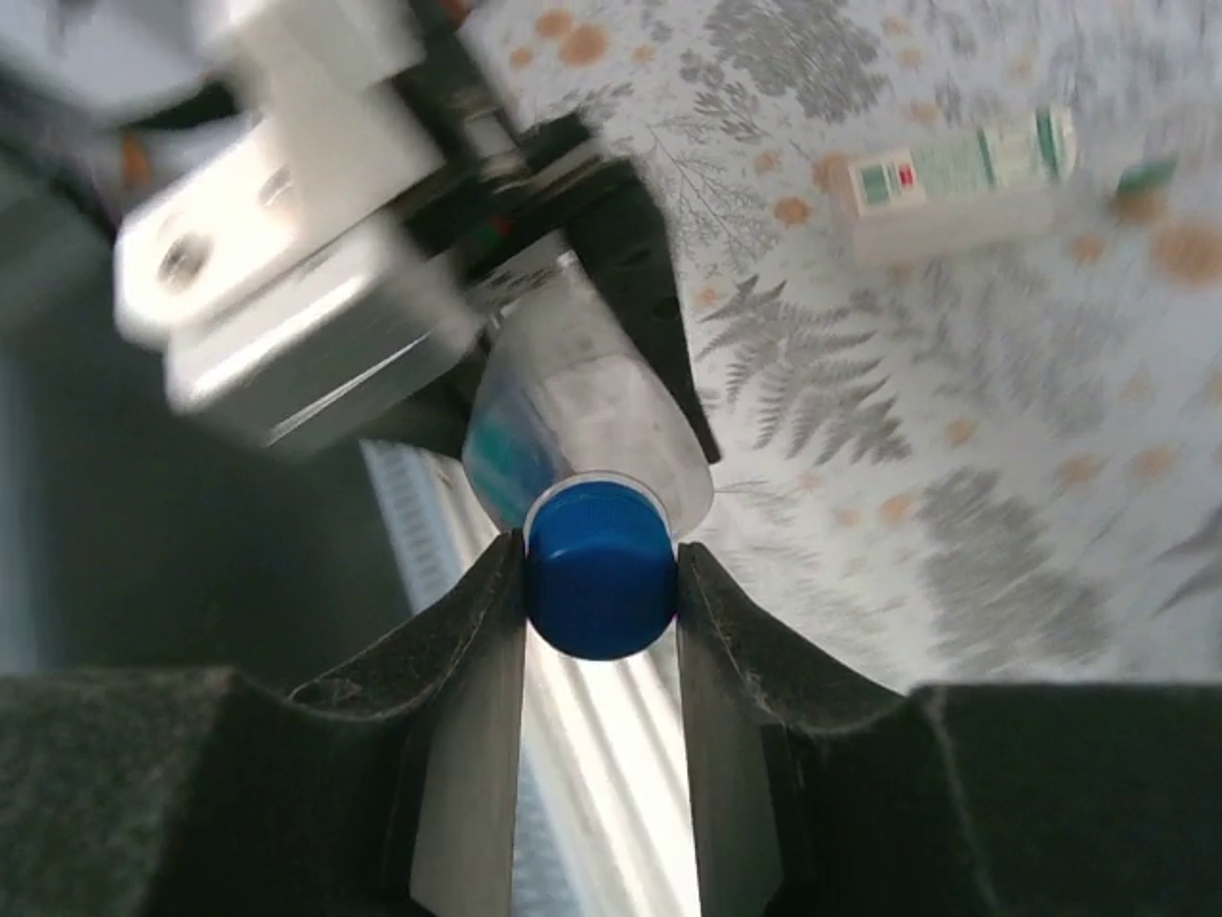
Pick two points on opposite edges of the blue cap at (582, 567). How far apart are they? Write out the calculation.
True span ≈ 2.8 cm
Endpoints: (524, 567), (676, 567)
Span in pixels = 676 − 524 = 152 px
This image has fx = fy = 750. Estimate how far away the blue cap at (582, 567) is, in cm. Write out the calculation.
Depth = focal length × true span ÷ span in pixels = 750 × 2.8 ÷ 152 = 13.8 cm
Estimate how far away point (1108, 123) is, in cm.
45.4
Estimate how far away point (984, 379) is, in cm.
43.5
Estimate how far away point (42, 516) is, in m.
0.636
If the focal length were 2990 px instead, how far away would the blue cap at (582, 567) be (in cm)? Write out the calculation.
Depth = focal length × true span ÷ span in pixels = 2990 × 2.8 ÷ 152 = 55.1 cm
